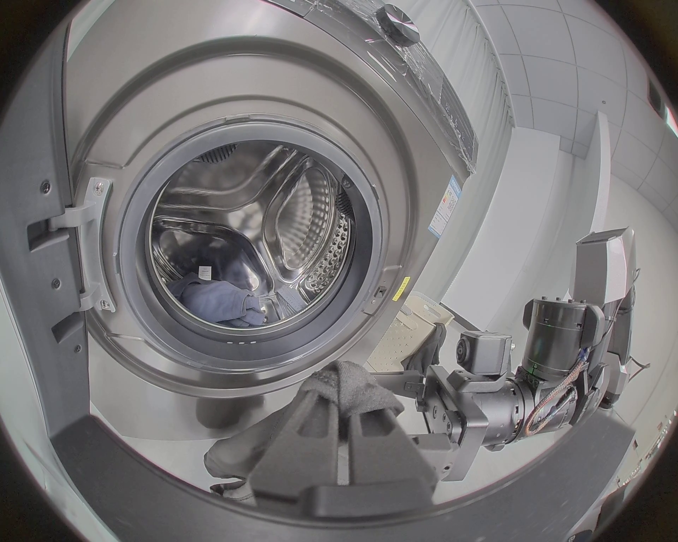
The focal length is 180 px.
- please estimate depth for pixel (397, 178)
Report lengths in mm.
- 229 mm
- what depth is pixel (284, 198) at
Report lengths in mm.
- 438 mm
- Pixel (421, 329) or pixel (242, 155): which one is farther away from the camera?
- Pixel (421, 329)
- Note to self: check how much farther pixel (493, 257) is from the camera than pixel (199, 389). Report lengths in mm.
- 1539 mm
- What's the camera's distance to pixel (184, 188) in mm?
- 309 mm
